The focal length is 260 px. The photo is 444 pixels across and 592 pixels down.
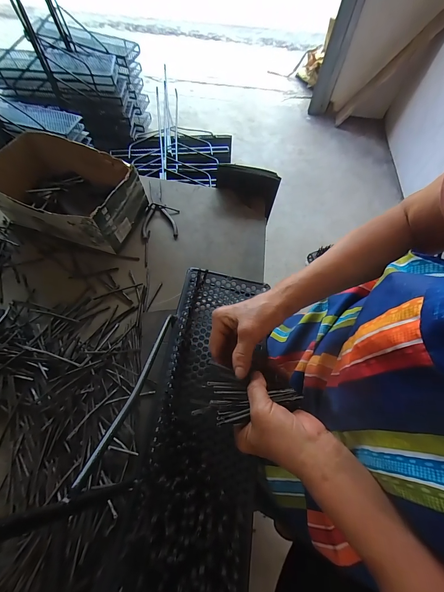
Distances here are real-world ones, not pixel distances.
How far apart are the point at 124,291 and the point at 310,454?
42.7 centimetres

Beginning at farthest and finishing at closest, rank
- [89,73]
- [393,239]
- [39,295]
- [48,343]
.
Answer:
[89,73]
[39,295]
[48,343]
[393,239]

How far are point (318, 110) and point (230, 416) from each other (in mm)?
2267

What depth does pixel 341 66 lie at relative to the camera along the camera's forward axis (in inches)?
60.96

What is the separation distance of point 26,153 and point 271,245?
3.247 ft

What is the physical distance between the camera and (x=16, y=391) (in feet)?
1.358

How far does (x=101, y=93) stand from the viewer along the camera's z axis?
141.3 centimetres

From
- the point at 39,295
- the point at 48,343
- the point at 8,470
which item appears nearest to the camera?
the point at 8,470

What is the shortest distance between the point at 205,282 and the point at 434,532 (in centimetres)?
37.1

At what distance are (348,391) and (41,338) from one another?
19.43 inches

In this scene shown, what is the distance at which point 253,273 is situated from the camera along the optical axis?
0.563 m

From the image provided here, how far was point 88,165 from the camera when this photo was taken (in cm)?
59.7

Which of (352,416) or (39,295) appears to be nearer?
(352,416)

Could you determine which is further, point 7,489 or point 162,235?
point 162,235

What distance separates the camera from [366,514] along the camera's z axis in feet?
0.708

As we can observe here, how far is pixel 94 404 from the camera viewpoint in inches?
15.94

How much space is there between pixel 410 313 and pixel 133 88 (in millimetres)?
2133

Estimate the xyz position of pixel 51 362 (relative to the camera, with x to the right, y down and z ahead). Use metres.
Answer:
(-0.290, 0.114, 0.436)

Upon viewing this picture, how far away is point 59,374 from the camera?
43.1cm

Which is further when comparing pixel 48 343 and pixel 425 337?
pixel 48 343

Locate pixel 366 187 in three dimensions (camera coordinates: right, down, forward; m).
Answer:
(0.854, -0.642, 1.552)

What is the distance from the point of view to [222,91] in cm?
220.6

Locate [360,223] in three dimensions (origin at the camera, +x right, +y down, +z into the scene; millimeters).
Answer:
(770, -405, 1454)
